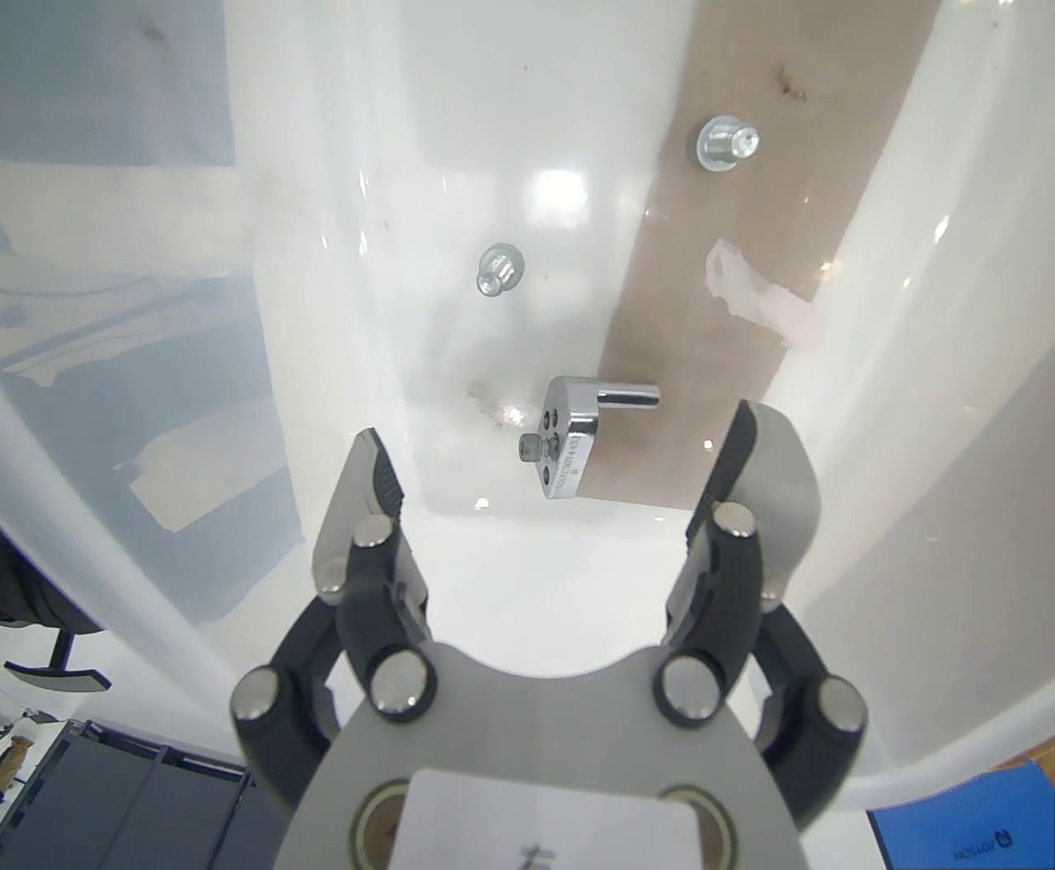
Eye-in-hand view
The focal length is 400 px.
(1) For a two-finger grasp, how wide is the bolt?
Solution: Close to 0.5 inches.
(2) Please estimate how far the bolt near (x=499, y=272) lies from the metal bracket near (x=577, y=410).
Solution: Around 1.9 inches, point to point.
